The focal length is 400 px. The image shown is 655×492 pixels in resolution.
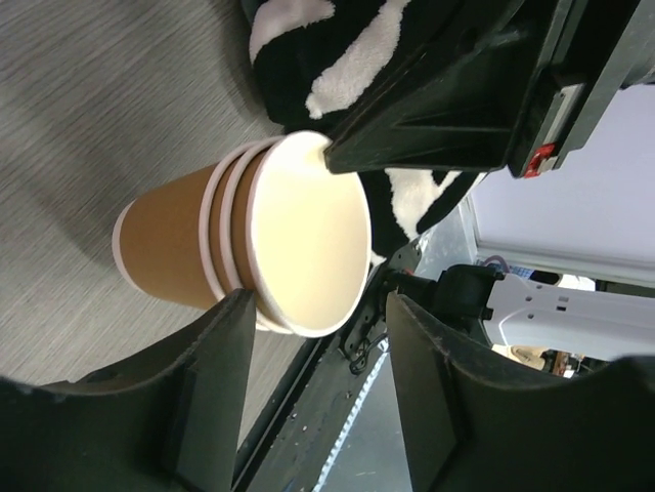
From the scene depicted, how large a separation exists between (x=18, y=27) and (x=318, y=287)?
197 mm

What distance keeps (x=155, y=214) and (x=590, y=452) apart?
0.184m

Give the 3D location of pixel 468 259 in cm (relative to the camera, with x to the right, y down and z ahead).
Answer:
(27.1, 2.3, 77.8)

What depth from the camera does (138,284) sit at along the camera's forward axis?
0.207 meters

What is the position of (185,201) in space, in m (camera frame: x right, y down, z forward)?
(-0.061, -0.020, 0.170)

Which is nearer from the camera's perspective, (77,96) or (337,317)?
(337,317)

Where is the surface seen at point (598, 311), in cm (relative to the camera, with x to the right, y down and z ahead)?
(24.1, 5.6, 35.5)

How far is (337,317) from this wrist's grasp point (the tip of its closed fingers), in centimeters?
3.6

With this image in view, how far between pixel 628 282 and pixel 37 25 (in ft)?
2.684

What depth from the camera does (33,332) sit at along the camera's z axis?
220 mm

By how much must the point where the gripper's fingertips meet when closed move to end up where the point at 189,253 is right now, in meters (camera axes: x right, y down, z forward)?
(-0.053, -0.016, 0.014)

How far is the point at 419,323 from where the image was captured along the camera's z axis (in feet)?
0.346

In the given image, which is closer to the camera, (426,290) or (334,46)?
(334,46)

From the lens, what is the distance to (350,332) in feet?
1.529

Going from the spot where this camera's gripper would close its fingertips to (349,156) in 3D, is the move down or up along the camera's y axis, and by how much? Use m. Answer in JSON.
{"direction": "up", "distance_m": 0.060}

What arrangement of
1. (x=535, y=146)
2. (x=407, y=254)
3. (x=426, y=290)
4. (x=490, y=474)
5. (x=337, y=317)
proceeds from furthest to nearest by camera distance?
(x=407, y=254), (x=426, y=290), (x=337, y=317), (x=535, y=146), (x=490, y=474)

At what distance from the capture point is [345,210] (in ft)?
0.678

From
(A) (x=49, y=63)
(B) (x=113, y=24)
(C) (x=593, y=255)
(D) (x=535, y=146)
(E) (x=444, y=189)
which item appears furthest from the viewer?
(C) (x=593, y=255)

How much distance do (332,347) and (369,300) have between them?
78mm

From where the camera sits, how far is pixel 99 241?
0.241m

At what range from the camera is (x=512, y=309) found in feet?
1.291

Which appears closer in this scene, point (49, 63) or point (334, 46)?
point (49, 63)

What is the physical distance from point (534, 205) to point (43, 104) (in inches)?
27.32

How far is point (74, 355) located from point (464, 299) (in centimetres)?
34.9

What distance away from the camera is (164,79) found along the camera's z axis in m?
0.259

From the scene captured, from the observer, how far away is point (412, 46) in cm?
16.1

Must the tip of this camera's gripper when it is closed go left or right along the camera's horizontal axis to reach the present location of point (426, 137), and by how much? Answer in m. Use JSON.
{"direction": "right", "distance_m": 0.047}
